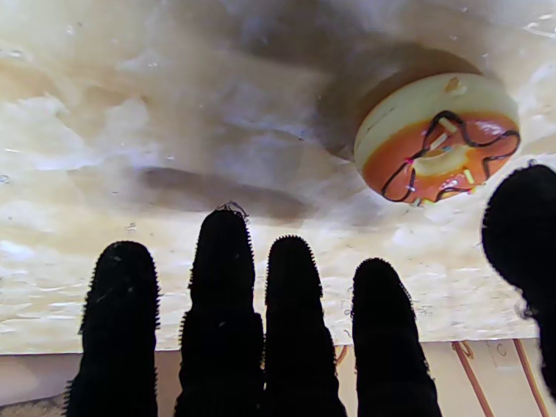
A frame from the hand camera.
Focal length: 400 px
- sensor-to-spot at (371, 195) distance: 0.162 metres.
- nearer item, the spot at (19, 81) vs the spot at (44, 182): The spot at (19, 81).
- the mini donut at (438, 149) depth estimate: 0.107 metres.
